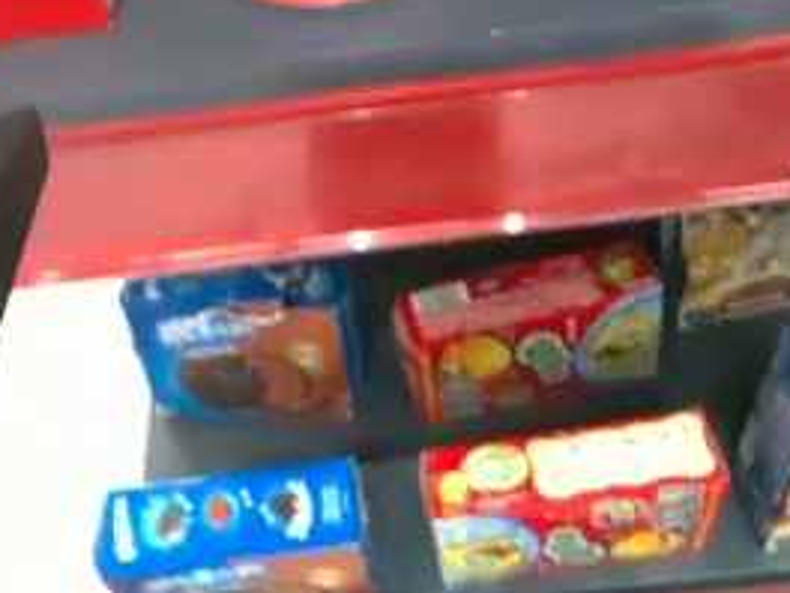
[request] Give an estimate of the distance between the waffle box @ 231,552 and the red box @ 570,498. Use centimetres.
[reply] My estimate is 15.8 centimetres.
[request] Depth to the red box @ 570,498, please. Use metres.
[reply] Approximately 0.451 metres.
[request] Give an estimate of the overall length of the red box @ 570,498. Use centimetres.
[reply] Somewhere around 13.9 centimetres.
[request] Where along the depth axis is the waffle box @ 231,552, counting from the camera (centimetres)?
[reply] The camera is 44.9 centimetres from the waffle box @ 231,552.
